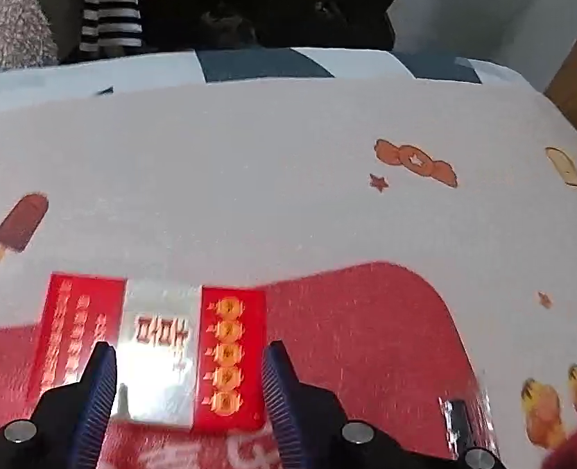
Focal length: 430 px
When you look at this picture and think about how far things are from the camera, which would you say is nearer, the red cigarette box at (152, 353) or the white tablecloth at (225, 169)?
The red cigarette box

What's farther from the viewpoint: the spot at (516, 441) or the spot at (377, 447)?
The spot at (516, 441)

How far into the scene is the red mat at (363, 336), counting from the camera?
About 7.8 inches

